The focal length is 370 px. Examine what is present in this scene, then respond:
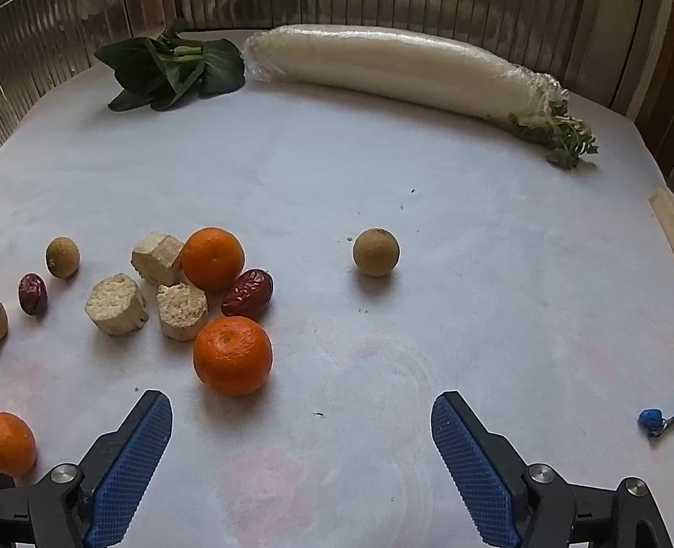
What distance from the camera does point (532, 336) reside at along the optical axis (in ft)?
0.577

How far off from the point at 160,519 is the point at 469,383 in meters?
0.148

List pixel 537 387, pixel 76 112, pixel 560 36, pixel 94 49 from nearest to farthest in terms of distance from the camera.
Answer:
pixel 537 387 → pixel 76 112 → pixel 560 36 → pixel 94 49

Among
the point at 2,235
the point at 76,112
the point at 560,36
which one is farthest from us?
the point at 560,36

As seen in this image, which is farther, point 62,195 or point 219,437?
point 62,195

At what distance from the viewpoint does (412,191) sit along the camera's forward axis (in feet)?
0.787

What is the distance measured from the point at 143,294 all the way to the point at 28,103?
0.857m

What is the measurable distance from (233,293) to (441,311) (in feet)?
0.339

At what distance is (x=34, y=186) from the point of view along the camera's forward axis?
24.9 centimetres

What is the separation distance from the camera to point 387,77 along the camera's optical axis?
0.300 meters

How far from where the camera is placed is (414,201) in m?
0.234

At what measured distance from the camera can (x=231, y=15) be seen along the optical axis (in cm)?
45.8

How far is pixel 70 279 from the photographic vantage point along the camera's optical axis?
0.186m

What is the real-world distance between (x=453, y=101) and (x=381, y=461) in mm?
294

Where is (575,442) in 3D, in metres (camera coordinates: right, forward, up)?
(0.119, 0.140, -0.078)

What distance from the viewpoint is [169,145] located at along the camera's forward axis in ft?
0.896

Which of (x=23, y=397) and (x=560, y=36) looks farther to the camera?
(x=560, y=36)

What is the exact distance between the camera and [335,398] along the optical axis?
0.506ft

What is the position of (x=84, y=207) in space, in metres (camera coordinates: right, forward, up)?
(-0.185, 0.227, 0.053)

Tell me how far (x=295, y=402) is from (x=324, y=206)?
12.3 cm

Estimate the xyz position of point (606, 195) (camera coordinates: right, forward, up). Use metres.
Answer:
(0.240, 0.260, 0.072)

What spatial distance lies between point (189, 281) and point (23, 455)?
0.126 meters

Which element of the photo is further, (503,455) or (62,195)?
(62,195)
